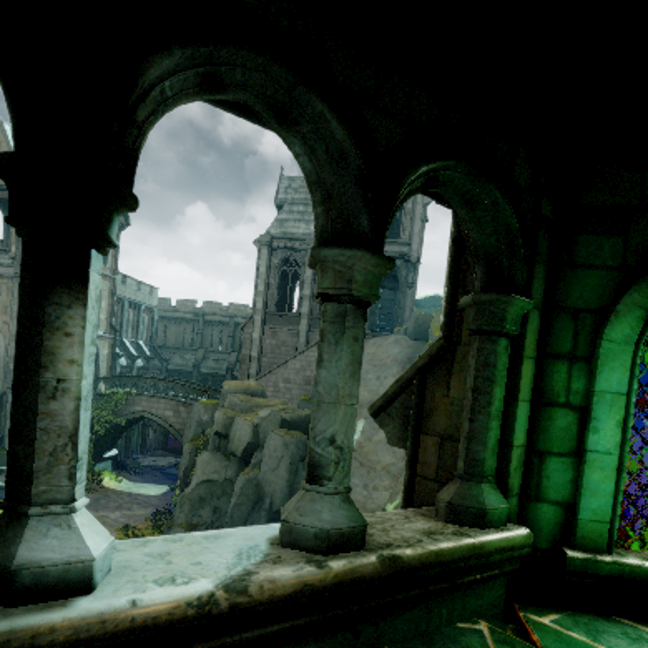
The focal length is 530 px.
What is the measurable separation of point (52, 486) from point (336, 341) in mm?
1462

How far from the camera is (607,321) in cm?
376

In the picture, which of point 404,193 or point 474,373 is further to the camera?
point 474,373

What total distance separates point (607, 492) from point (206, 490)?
2382cm

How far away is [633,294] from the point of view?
375 centimetres

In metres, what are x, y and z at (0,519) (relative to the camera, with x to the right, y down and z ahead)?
(-1.17, 0.71, 1.80)

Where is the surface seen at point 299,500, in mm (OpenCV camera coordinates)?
(-125, 922, 2641)

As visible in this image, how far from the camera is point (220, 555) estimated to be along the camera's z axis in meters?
2.35

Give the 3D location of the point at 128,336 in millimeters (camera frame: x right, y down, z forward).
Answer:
(-18166, 1403, 49355)

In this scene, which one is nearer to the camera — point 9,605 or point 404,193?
point 9,605

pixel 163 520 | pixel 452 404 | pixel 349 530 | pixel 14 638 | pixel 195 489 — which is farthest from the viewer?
pixel 163 520

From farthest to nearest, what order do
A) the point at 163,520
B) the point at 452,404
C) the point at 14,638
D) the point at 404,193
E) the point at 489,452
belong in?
the point at 163,520 → the point at 452,404 → the point at 489,452 → the point at 404,193 → the point at 14,638

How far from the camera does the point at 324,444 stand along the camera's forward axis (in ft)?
8.79

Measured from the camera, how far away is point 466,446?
3522 millimetres

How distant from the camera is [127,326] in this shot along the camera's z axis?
160 feet

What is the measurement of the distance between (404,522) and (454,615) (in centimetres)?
66

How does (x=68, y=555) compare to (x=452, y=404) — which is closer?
(x=68, y=555)

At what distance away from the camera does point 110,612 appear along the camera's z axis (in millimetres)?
1729

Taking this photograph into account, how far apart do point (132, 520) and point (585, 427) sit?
30.0 m

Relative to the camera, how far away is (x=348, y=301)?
2729 millimetres

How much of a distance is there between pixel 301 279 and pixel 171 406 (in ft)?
42.3

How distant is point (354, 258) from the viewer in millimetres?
2669

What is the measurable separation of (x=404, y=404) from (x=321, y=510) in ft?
5.95
